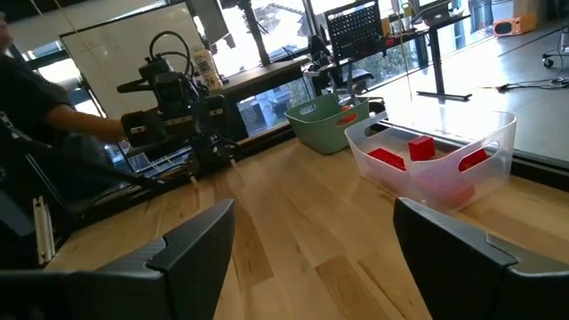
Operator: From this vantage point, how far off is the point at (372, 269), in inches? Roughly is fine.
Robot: 12 inches
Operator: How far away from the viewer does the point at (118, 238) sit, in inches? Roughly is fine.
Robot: 22 inches
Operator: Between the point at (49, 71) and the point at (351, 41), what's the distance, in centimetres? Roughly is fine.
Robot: 290 centimetres
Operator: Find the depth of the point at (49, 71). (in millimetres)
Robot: 2791 millimetres
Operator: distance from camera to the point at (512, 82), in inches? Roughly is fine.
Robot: 112 inches
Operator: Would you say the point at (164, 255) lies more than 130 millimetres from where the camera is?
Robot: no
